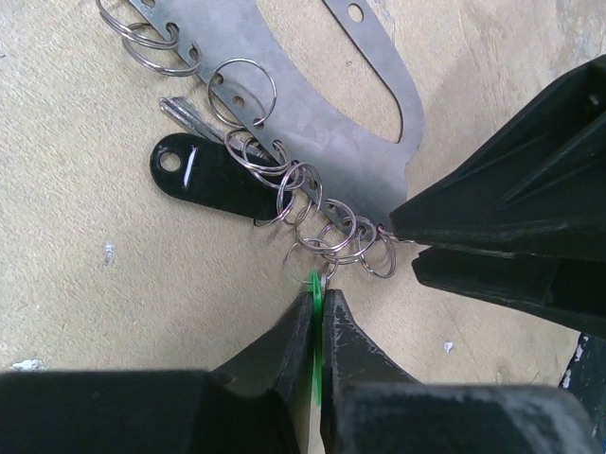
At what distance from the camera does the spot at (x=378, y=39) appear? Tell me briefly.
I'd say 17.7 centimetres.
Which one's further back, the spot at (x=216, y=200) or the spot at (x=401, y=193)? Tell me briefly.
It's the spot at (x=401, y=193).
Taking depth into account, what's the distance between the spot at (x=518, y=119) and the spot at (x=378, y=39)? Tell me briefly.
About 8.1 centimetres, straight-line.
